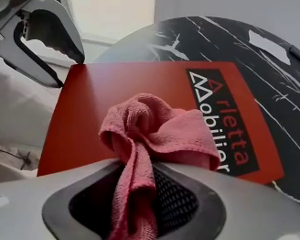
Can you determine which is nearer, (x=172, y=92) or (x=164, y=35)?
(x=172, y=92)

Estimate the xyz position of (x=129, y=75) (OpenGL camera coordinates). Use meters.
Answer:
(-0.026, 0.056, -0.167)

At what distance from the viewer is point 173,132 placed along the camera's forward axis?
10.7 centimetres

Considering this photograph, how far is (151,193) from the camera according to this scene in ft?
0.305

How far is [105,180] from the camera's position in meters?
0.081

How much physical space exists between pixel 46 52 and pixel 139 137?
1683 mm

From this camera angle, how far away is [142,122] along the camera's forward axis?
0.110 metres

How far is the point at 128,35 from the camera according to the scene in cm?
26.8

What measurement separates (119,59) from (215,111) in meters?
0.179

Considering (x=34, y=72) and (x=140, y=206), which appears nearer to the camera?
(x=140, y=206)

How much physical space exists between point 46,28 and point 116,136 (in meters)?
0.186

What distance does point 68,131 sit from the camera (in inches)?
5.15

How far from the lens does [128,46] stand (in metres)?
0.246

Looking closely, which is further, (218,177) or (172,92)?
(172,92)

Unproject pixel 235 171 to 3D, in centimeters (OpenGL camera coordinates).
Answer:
(8.0, -5.1, -12.2)

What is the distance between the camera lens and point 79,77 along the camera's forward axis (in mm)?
162

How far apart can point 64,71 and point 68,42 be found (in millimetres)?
1271
